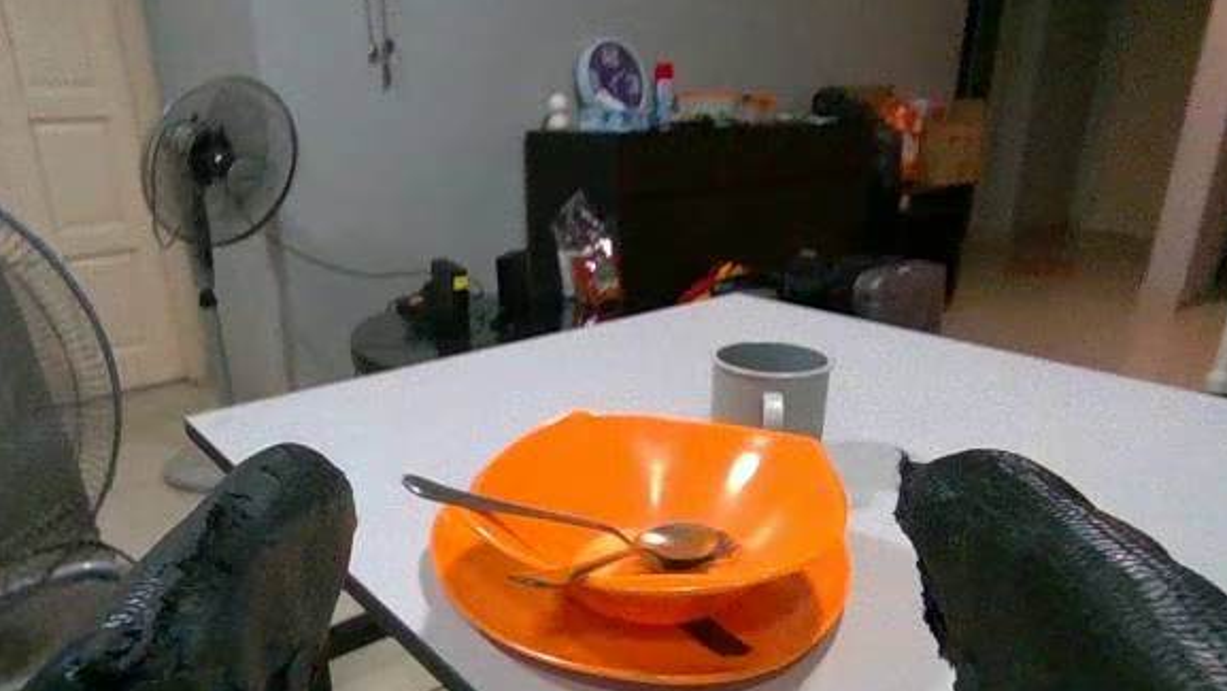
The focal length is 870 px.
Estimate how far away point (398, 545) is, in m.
0.481
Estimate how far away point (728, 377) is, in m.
0.537
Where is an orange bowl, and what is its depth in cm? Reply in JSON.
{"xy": [636, 513], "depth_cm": 46.6}
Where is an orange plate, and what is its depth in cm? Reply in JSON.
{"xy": [626, 632], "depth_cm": 39.2}
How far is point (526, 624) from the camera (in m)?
0.399
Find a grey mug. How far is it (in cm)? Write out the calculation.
Position in the image: (768, 390)
Opposite edges: (713, 374), (826, 394)
Apparent size = sqrt((826 - 713)**2 + (394 - 374)**2) = 115 px
Physical size ~ 7.0 cm
Distance = focal length * physical size / apparent size = 870 * 7.0 / 115 = 53.0 cm
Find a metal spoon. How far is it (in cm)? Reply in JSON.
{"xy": [681, 543], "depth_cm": 42.4}
